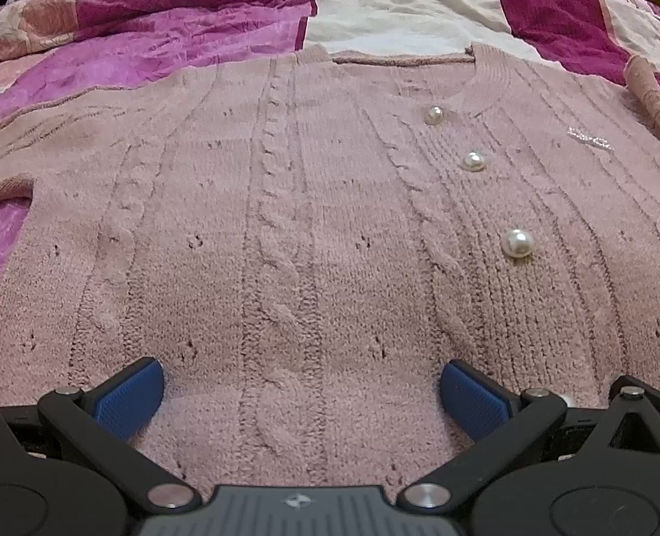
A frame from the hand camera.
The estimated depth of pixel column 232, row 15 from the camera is 531 millimeters.
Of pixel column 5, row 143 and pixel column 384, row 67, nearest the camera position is pixel column 5, row 143.
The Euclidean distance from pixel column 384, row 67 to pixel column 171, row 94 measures 183 millimeters.
